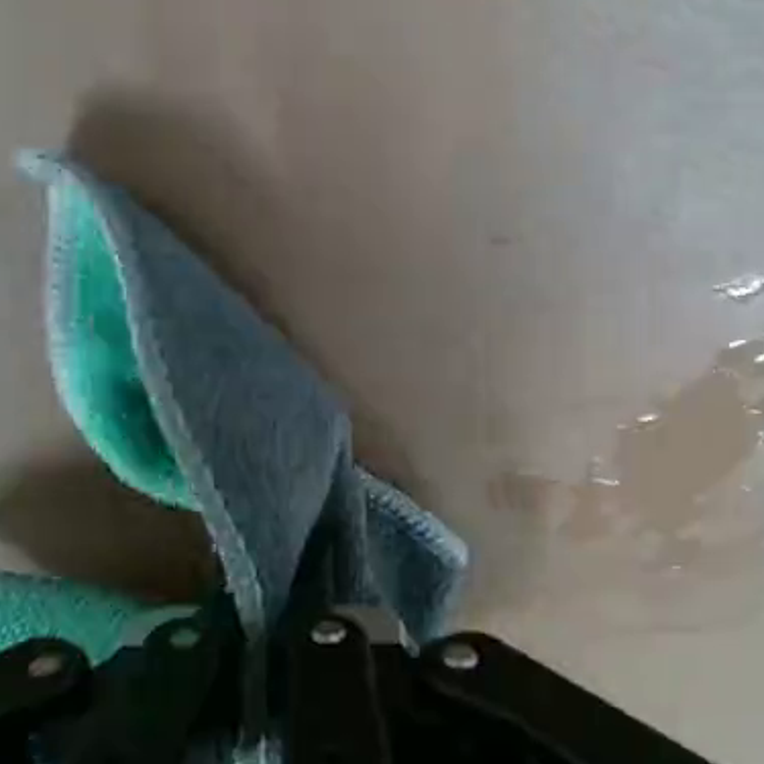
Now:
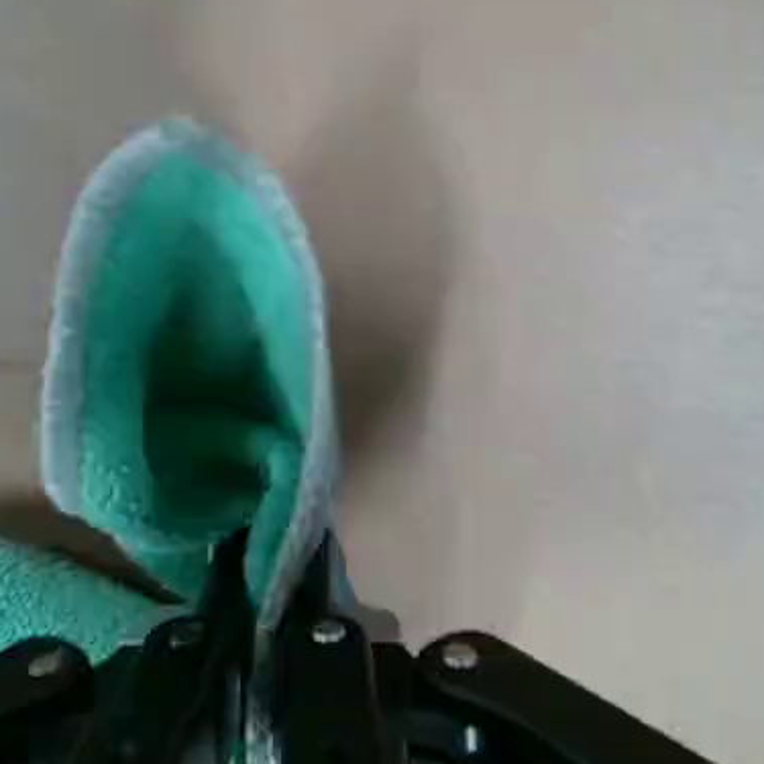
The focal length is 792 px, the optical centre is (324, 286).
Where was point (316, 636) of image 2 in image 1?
on the gripper
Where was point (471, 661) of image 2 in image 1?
on the gripper
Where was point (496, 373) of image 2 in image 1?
out of view
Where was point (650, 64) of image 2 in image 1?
out of view
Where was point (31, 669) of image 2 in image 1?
on the gripper
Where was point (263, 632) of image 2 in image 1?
on the gripper
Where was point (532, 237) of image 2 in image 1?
out of view
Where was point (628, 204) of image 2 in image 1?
out of view
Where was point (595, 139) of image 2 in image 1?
out of view
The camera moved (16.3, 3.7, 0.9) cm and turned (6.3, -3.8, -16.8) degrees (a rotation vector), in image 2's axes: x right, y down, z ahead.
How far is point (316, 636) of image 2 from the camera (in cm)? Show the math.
Same point in image 1: it moves with the camera, so can't triangulate
Depth by eye ~ 10.7 cm
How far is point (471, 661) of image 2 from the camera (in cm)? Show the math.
Same point in image 1: it moves with the camera, so can't triangulate
Depth by eye ~ 10.0 cm
